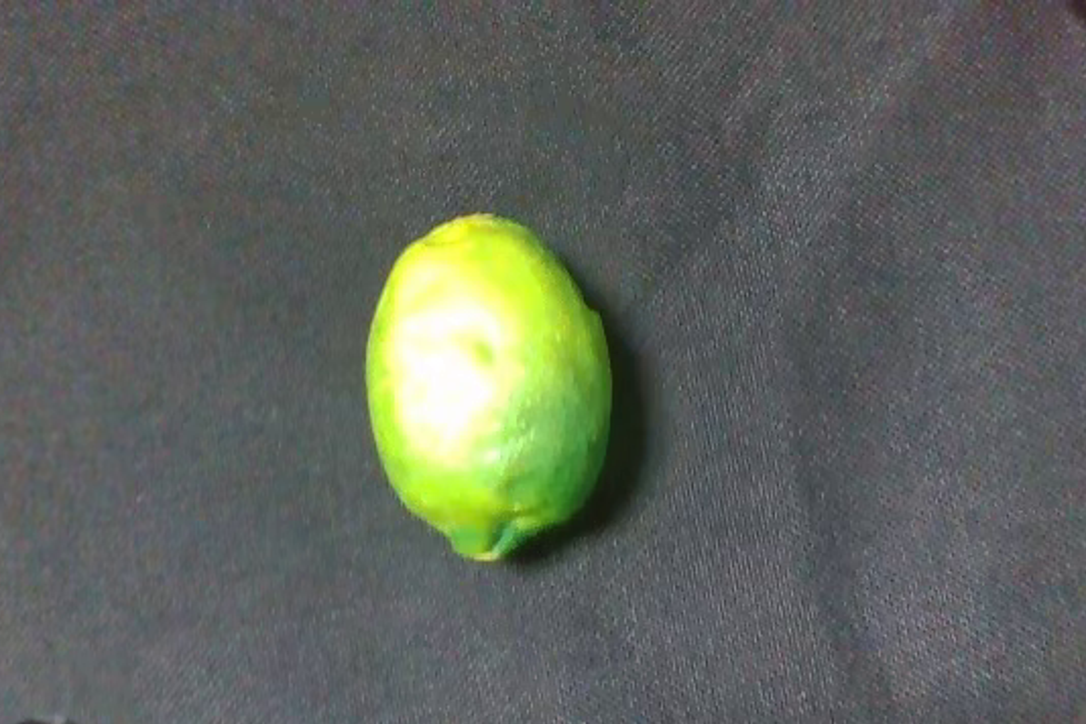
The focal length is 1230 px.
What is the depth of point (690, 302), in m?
0.35
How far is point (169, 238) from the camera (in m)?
0.36
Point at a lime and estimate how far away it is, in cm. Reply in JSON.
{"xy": [489, 389], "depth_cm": 29.4}
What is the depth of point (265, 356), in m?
0.36
